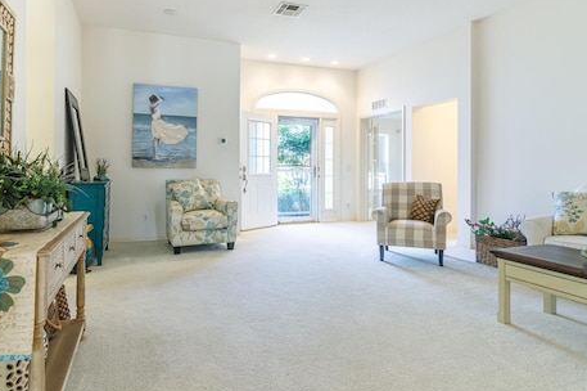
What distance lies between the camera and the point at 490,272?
419 centimetres

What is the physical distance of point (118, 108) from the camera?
5143 mm

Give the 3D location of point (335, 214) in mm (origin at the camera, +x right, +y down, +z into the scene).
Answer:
(827, 349, 7662)

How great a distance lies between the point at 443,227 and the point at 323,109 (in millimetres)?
3795

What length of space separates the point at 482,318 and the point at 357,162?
5.02 metres

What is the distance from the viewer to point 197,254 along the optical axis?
4.69m

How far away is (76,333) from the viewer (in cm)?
219

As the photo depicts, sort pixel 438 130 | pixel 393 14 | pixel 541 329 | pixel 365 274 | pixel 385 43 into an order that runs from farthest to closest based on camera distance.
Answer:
pixel 438 130
pixel 385 43
pixel 393 14
pixel 365 274
pixel 541 329

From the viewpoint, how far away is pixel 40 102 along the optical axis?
131 inches

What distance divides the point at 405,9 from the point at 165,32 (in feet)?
10.8

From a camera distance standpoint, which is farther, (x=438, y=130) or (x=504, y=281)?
(x=438, y=130)

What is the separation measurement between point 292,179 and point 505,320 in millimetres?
5103

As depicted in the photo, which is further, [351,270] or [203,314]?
[351,270]

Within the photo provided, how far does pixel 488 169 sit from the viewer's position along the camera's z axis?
504 cm

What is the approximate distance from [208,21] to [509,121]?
13.1 ft

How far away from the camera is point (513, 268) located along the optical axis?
2.77m

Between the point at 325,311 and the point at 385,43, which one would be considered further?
the point at 385,43

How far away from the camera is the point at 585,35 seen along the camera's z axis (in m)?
3.94

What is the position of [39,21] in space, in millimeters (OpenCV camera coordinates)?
(-2372, -1622, 3254)

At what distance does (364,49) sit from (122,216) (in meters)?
4.61

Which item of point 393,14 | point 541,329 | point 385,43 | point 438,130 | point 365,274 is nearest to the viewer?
point 541,329

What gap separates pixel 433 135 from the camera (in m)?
6.91

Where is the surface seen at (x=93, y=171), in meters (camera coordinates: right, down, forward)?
(-2.81, -0.34, 5.10)
